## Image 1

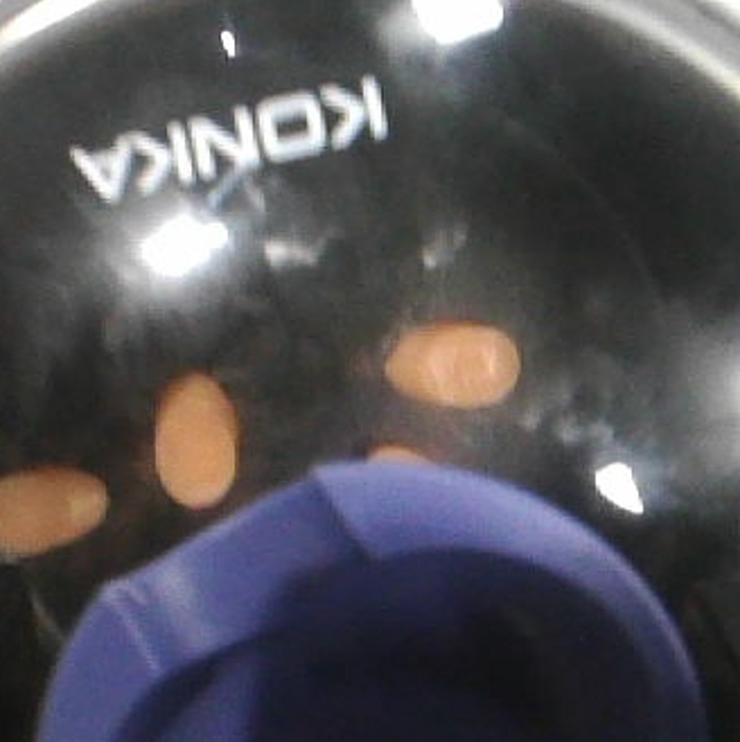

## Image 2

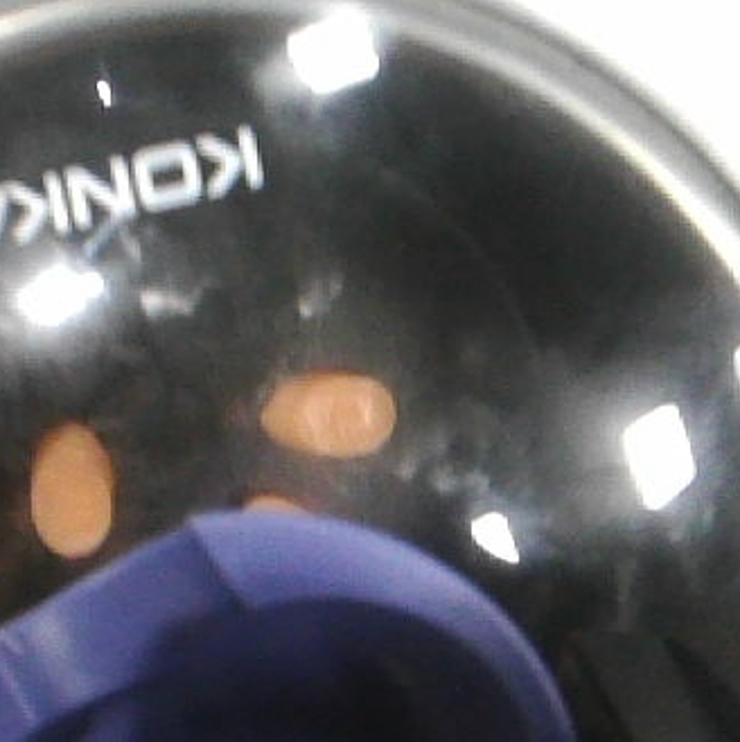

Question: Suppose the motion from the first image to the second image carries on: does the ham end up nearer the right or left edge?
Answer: left

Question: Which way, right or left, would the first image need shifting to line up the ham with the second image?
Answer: left

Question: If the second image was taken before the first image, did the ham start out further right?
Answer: no

